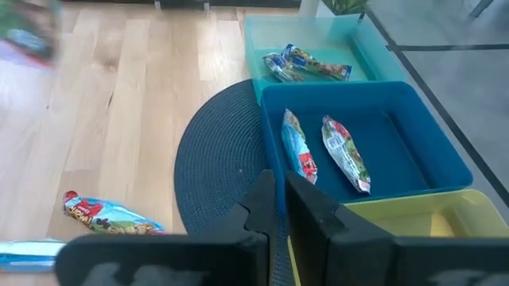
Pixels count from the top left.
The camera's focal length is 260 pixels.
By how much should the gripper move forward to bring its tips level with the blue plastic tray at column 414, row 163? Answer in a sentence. I'd say 28.8 cm.
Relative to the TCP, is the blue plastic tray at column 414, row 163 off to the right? yes
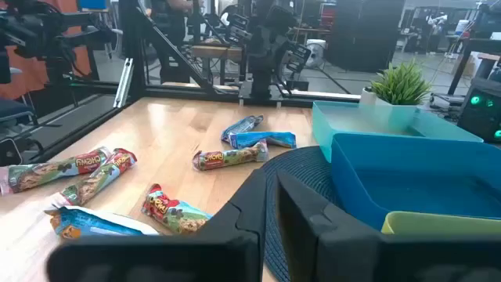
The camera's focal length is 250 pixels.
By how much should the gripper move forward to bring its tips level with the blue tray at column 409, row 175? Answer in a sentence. I'd say 29.2 cm.
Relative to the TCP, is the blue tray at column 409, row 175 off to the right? yes
